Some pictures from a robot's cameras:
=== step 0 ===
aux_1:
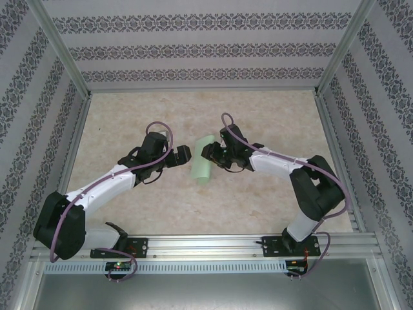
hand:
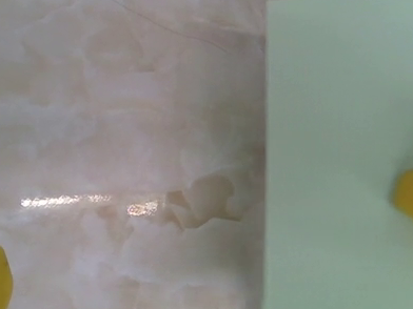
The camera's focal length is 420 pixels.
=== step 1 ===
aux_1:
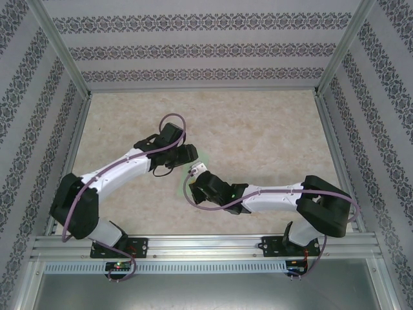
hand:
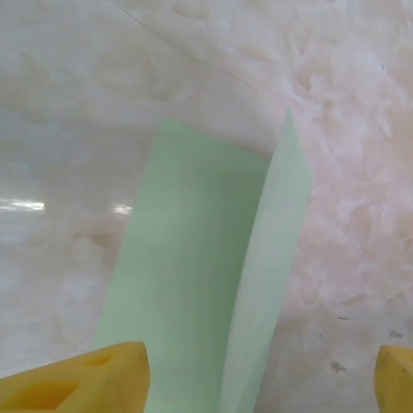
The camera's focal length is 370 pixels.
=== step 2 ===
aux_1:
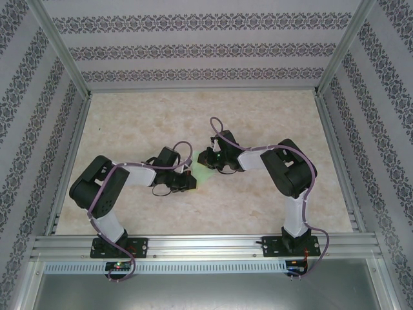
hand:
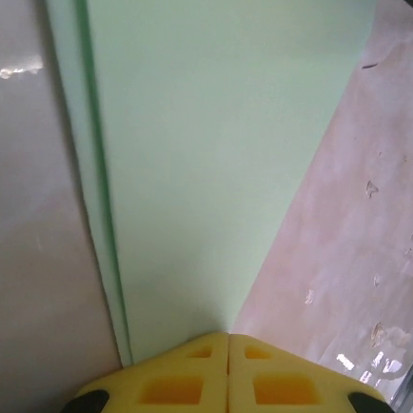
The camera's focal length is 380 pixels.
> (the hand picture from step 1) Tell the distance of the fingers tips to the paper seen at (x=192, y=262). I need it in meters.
0.111 m from the fingertips.
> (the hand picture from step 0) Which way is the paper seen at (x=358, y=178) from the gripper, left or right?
It's right for the paper seen at (x=358, y=178).
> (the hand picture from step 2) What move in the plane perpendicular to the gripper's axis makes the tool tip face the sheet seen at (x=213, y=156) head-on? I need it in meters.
Correction is 0.003 m left and 0.049 m up.
